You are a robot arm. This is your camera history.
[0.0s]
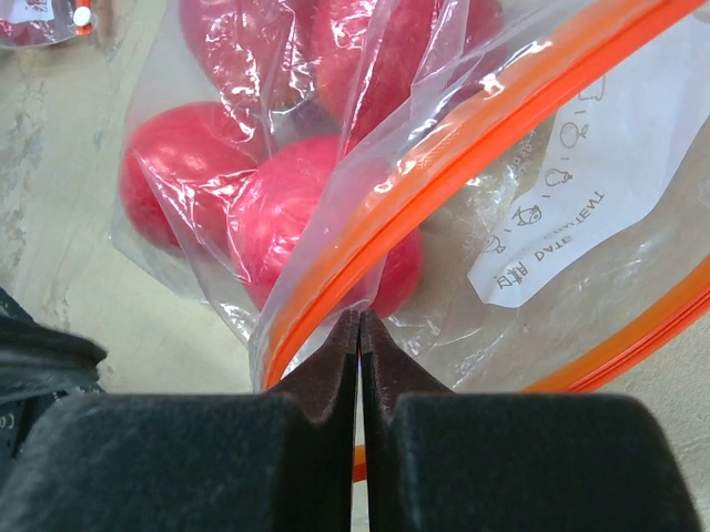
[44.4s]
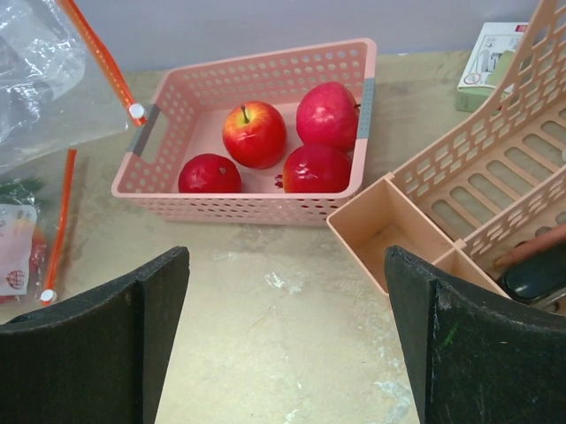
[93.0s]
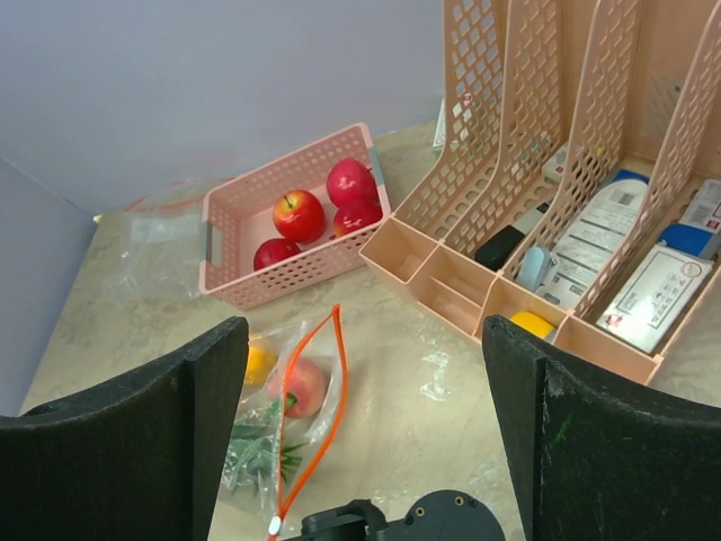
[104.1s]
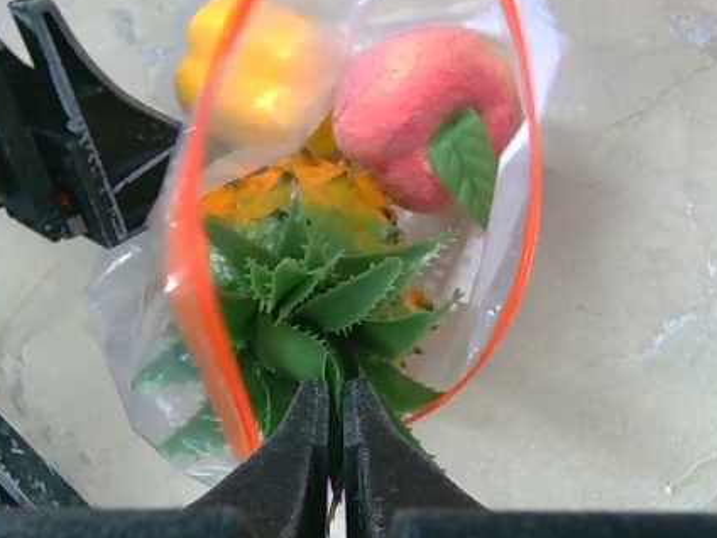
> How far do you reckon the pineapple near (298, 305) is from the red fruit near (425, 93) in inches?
3.6
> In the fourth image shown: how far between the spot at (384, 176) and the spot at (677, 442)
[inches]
6.2
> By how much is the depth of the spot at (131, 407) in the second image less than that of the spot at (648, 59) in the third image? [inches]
13.4
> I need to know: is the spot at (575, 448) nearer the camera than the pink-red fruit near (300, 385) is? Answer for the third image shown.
Yes
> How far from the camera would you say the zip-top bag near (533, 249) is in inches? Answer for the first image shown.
6.9
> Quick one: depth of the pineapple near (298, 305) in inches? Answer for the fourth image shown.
6.6
